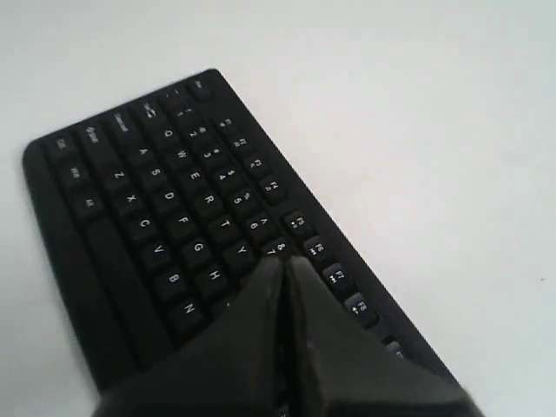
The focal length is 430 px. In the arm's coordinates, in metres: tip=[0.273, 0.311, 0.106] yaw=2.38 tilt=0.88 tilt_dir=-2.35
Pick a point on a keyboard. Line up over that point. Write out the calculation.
Keyboard: at (148, 199)
Spot straight below the gripper: (269, 371)
Offset right in the picture ≈ -0.073 m
Offset up in the picture ≈ 0.089 m
Picture right, in the arm's axes = (cos(yaw), sin(yaw)) = (cos(2.38), sin(2.38)) = (-0.724, 0.690)
Picture up, in the arm's axes = (-sin(yaw), cos(yaw)) = (-0.690, -0.724)
Move = offset right × picture right + offset up × picture up = -0.073 × (-0.724, 0.690) + 0.089 × (-0.690, -0.724) = (-0.009, -0.115) m
New position = tip + move = (0.273, 0.311) + (-0.009, -0.115) = (0.264, 0.196) m
Distance to move = √((-0.009)² + (-0.115)²) = 0.115 m
Lined up before moving (within 0.02 m)? 0.115 ≥ 0.02, so no
